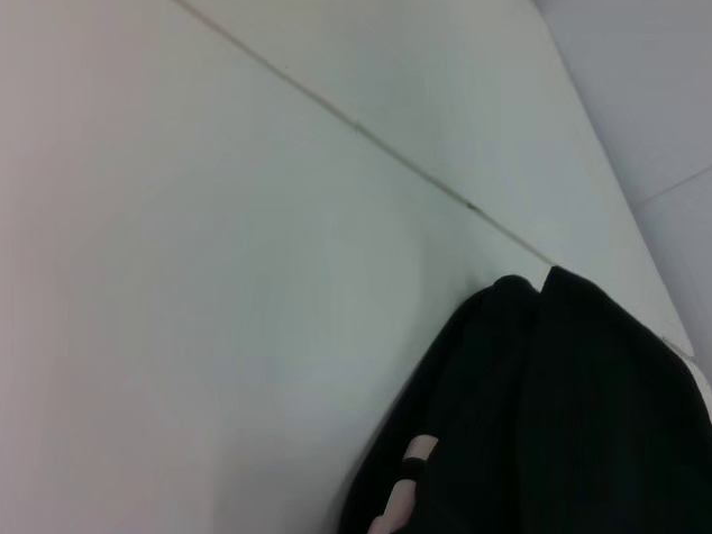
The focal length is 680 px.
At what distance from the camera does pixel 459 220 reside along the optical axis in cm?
40.3

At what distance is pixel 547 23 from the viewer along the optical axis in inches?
40.31

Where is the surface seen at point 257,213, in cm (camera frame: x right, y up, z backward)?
(-3.6, 2.0, -25.2)

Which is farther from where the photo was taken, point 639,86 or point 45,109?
point 639,86

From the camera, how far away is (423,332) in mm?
307

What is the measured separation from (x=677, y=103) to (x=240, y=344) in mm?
832

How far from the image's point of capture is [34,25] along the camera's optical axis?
0.21 meters

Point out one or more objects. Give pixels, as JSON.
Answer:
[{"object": "black shirt", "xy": [558, 424]}]

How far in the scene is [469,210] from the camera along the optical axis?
0.42 metres

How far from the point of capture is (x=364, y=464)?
0.758 ft

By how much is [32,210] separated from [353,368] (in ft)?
0.41

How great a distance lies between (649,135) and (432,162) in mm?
600

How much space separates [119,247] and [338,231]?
11.5cm

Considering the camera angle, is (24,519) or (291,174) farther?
(291,174)

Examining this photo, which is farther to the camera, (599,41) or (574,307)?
(599,41)

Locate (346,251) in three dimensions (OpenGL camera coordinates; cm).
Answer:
(-0.4, 0.7, -28.8)

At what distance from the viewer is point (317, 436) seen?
22.1 cm

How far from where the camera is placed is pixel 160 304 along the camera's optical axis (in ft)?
0.64
